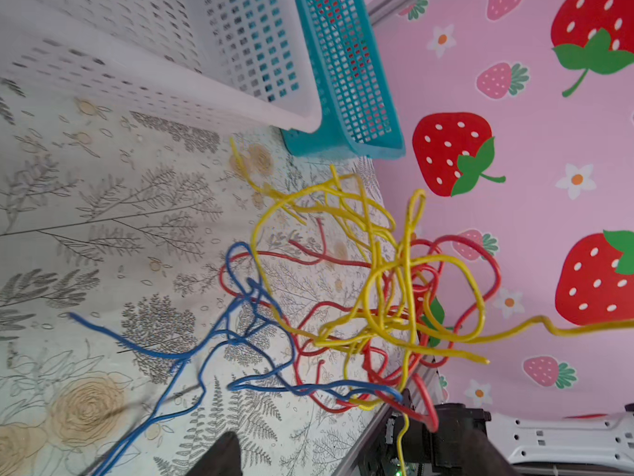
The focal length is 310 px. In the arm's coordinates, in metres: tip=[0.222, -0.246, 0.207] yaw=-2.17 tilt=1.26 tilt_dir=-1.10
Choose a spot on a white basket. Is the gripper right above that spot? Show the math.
White basket: pixel (183, 45)
Where the gripper would land: (71, 459)
Gap right in the picture ≈ -0.036 m, ignoring height (the point only appears right of the landing spot because of the viewpoint)
Gap up in the picture ≈ 0.344 m
Picture right, in the arm's axes = (cos(yaw), sin(yaw)) = (cos(-2.17), sin(-2.17)) = (-0.564, -0.826)
Picture up, in the arm's axes = (-sin(yaw), cos(yaw)) = (0.826, -0.564)
Move = gap right · picture right + gap up · picture up = -0.036 · (-0.564, -0.826) + 0.344 · (0.826, -0.564) = (0.304, -0.164) m
Target = tip + move = (0.222, -0.246) + (0.304, -0.164) = (0.526, -0.410) m
Distance to move = √(0.304² + (-0.164)²) = 0.345 m
Lined up (within 0.02 m)? 0.345 ≥ 0.02, so no
